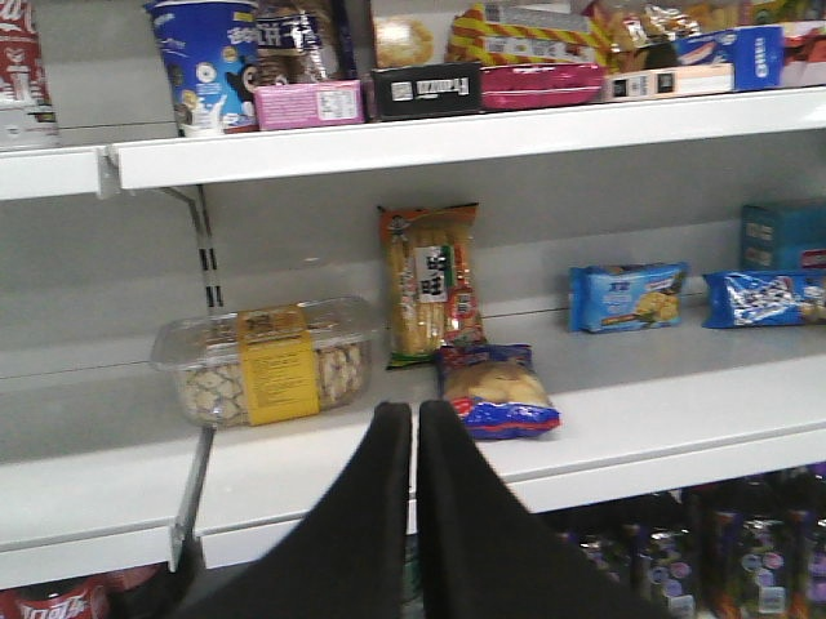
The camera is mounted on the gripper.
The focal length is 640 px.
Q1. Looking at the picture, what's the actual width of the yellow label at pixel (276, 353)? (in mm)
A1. ~71 millimeters

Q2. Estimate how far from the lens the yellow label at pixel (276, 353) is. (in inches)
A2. ~24.9 inches

